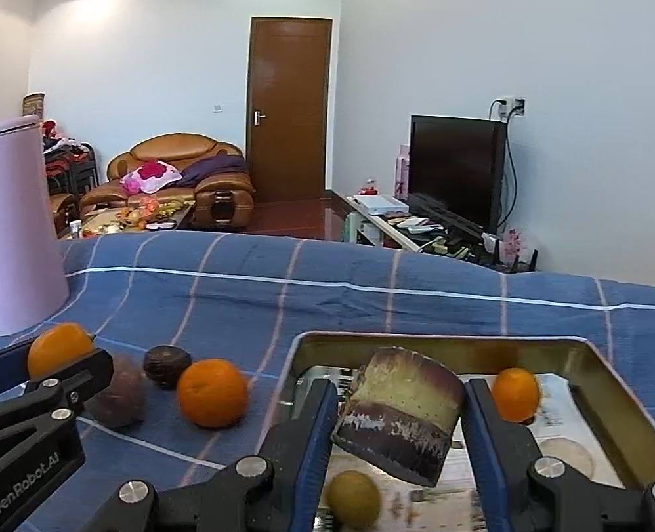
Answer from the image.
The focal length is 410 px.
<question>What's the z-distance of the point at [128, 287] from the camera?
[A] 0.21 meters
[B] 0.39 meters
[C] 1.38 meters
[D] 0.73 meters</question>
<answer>B</answer>
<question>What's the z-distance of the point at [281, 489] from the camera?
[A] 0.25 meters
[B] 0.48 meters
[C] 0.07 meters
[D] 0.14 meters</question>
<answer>C</answer>
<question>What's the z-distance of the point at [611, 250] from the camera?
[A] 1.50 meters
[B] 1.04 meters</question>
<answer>B</answer>
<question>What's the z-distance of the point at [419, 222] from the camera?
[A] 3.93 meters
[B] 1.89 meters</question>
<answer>B</answer>
